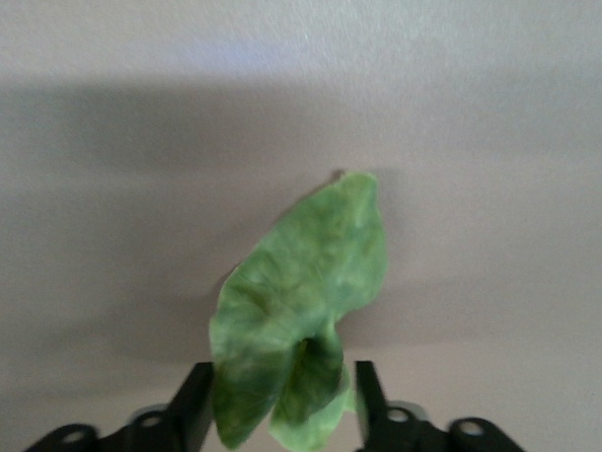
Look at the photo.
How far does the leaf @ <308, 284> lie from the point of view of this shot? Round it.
0.13 m.
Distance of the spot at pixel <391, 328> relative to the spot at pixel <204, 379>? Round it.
0.09 m.
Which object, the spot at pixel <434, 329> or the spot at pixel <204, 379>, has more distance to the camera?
The spot at pixel <434, 329>.
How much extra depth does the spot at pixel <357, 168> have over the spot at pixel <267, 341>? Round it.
0.03 m.
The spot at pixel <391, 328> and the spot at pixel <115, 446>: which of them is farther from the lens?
The spot at pixel <391, 328>.
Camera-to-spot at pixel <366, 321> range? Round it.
0.18 m.
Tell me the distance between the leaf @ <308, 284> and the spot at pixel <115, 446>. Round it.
0.07 m.
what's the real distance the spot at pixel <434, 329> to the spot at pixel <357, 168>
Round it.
0.09 m.
